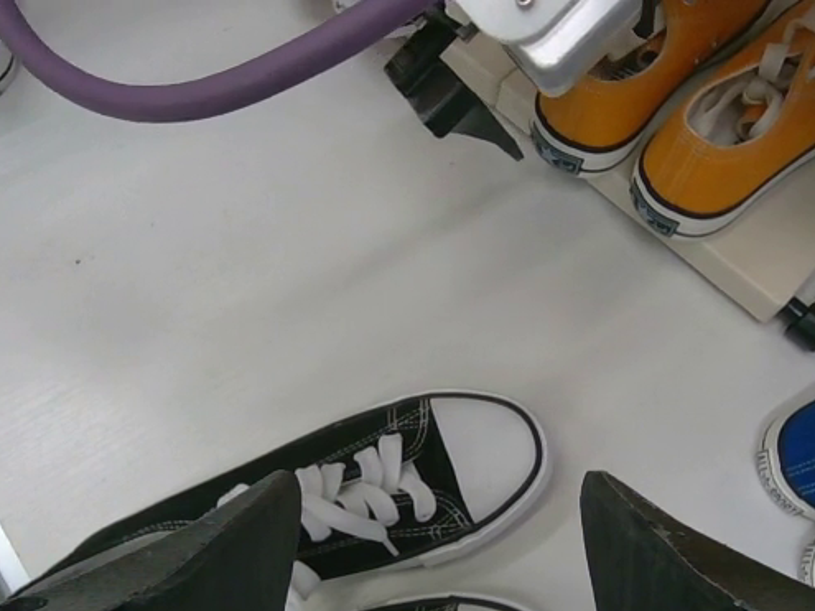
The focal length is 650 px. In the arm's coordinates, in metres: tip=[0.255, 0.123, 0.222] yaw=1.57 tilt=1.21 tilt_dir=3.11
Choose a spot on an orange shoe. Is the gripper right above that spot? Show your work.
Orange shoe: pixel (794, 94)
Spot straight below the gripper: (413, 563)
Offset right in the picture ≈ 0.201 m
Offset up in the picture ≈ 0.244 m
Picture right, in the arm's axes = (cos(yaw), sin(yaw)) = (cos(1.57), sin(1.57)) = (0.001, 1.000)
Picture up, in the arm's axes = (-sin(yaw), cos(yaw)) = (-1.000, 0.001)
Move = offset right × picture right + offset up × picture up = 0.201 × (0.001, 1.000) + 0.244 × (-1.000, 0.001) = (-0.244, 0.201) m
Goal = tip + move = (0.255, 0.123) + (-0.244, 0.201) = (0.011, 0.324) m
Length of the move = √((-0.244)² + 0.201²) = 0.316 m
Lined up (within 0.02 m)? 0.316 ≥ 0.02, so no
